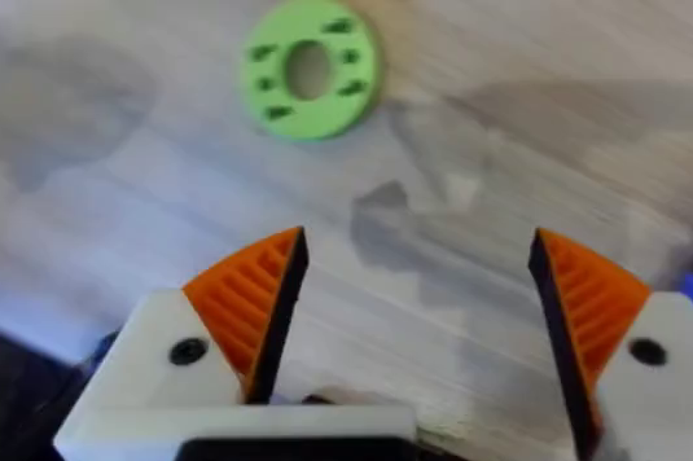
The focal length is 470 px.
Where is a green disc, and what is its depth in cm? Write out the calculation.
Position in the image: (303, 21)
Edge pixels: (241, 69), (378, 69)
Size in pixels = 378 − 241 = 137 px
Physical size ≈ 9.0 cm
Distance from the camera = focal length × physical size / size in pixels = 470 × 9.0 / 137 = 30.9 cm
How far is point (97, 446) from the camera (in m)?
0.10
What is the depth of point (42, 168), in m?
0.36
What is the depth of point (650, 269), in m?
0.34
